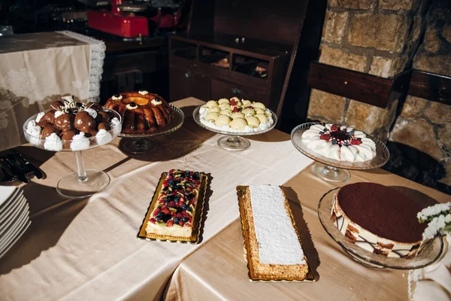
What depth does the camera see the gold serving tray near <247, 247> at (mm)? 1143
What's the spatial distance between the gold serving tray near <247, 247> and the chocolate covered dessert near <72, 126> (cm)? 63.1
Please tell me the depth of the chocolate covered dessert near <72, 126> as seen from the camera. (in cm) 127.7
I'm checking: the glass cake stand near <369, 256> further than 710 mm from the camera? Yes.
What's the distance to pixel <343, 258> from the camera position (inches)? 46.1
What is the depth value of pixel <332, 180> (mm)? 1526
